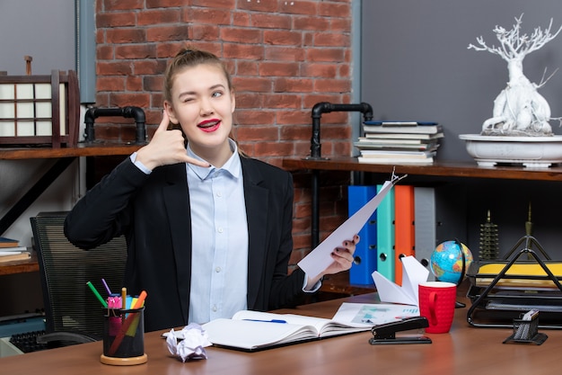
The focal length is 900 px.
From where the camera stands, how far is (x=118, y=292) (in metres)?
2.90

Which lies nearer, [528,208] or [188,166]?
[188,166]

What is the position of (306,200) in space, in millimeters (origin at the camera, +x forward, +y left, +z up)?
(3838, -109, -53)

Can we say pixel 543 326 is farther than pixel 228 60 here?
No

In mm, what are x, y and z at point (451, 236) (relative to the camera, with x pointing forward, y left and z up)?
(3496, -658, -191)

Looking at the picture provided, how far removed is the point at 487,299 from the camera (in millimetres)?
2213

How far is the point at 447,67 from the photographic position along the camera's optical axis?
12.0 ft

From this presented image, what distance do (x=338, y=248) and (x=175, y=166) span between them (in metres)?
0.53

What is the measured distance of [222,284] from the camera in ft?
8.03

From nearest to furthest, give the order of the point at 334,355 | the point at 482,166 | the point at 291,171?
1. the point at 334,355
2. the point at 482,166
3. the point at 291,171

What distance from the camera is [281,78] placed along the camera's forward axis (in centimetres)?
369

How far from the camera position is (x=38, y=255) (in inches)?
109

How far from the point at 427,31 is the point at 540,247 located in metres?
1.60

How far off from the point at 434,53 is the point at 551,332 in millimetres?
1864

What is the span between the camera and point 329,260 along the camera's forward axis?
7.52 ft

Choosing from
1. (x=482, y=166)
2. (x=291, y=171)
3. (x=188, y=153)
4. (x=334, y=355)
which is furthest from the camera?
(x=291, y=171)

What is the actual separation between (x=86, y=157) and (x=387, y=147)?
1.23m

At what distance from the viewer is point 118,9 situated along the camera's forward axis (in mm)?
3611

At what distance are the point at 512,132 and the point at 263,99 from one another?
101 centimetres

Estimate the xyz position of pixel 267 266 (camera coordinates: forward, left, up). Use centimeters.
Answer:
(254, 4, -22)

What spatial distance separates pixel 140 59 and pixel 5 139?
684 millimetres

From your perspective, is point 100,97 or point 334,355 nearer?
point 334,355

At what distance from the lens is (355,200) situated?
3.60 meters
